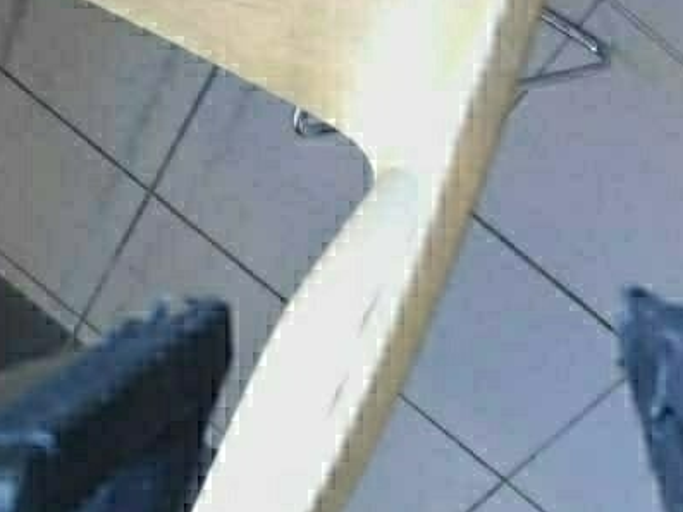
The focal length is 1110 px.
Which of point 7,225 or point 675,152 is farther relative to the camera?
point 7,225

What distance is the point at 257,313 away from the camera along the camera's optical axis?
1372 millimetres

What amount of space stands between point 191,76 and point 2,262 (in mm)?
439

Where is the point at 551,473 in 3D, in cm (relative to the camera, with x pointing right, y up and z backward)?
(25.1, -26.2, -131.6)

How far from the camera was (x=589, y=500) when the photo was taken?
1.311 metres

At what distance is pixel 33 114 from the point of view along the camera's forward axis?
4.366 feet

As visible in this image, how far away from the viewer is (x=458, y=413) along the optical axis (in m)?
1.332

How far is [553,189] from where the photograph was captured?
1.125m

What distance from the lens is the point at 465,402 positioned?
1.320 meters

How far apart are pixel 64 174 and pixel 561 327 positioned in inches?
24.28

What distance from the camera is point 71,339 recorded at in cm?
152.5

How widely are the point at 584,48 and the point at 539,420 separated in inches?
18.14

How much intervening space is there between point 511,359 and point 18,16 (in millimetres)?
669

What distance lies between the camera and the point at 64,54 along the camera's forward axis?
125.6 cm

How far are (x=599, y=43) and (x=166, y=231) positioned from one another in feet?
1.920

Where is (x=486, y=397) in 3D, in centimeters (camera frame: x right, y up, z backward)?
(17.0, -16.8, -130.2)

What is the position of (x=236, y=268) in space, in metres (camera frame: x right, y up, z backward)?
(-0.125, -0.015, -1.351)

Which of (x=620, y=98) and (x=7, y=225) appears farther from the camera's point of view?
(x=7, y=225)

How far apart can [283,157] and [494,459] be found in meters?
0.451

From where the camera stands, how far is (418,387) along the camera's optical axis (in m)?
1.342
